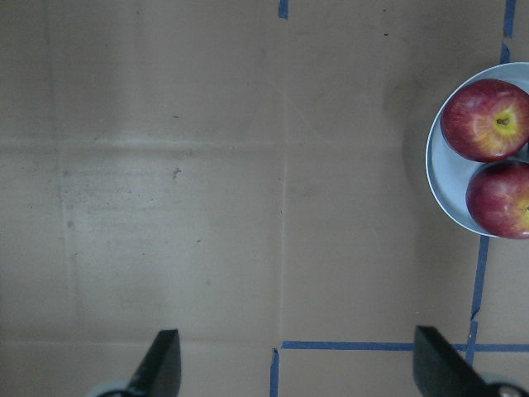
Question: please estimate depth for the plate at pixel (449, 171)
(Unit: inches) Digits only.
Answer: 16.0

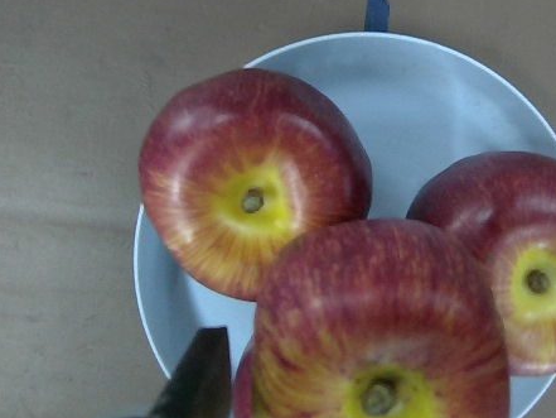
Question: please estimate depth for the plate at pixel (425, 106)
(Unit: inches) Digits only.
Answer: 9.4

